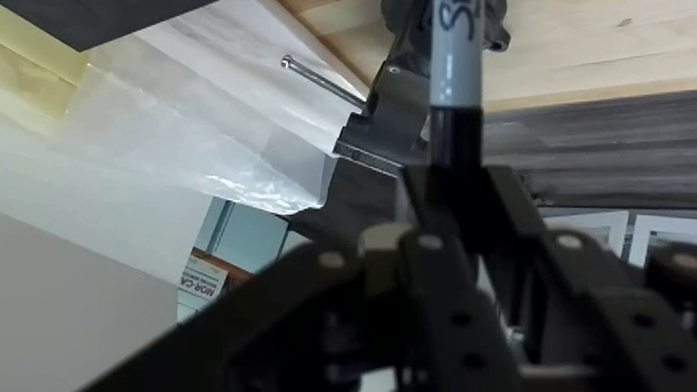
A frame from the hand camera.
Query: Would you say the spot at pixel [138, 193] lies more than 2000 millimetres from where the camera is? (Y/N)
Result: N.
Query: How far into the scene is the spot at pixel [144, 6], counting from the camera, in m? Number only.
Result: 0.505
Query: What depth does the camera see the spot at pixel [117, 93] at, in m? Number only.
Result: 0.843
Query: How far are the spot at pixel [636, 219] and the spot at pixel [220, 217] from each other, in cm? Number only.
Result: 263.6
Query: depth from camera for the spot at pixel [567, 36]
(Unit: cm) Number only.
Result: 63.0
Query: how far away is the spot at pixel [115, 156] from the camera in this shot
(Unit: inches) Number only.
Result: 35.6
